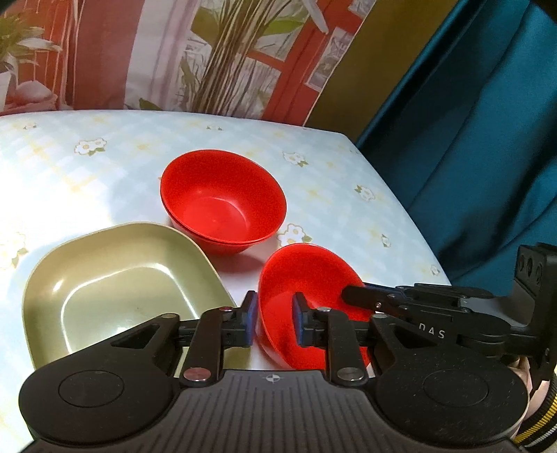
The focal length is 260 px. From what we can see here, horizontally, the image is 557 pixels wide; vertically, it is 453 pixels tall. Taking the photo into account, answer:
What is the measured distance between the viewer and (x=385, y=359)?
0.234 feet

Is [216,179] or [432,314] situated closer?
[432,314]

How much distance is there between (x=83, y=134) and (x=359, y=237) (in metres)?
0.420

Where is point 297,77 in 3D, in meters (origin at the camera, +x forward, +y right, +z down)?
(0.459, 0.047, -0.323)

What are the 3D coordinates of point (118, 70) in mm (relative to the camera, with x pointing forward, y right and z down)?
(337, -281, -298)

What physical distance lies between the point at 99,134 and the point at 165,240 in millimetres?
224

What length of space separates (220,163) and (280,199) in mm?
76

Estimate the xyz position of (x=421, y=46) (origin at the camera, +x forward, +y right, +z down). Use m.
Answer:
(0.473, 0.392, -0.506)

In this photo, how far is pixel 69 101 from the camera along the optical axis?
0.336 m

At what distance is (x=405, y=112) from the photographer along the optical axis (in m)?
0.536

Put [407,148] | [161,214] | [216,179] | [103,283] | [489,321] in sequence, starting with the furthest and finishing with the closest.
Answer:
[407,148] → [216,179] → [161,214] → [103,283] → [489,321]

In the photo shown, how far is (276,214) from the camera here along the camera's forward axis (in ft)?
0.825

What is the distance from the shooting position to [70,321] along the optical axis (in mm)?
146

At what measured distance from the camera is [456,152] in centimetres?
36.0

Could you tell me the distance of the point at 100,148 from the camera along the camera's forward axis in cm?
26.9

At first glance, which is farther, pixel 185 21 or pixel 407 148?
pixel 407 148

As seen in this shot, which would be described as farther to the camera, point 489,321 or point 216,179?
point 216,179

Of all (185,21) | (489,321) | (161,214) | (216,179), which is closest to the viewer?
(489,321)

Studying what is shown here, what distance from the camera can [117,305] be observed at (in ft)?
0.580

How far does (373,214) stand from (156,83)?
1.499 feet

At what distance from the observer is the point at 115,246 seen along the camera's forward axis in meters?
0.184

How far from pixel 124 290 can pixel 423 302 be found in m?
0.258

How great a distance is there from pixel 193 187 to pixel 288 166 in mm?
180
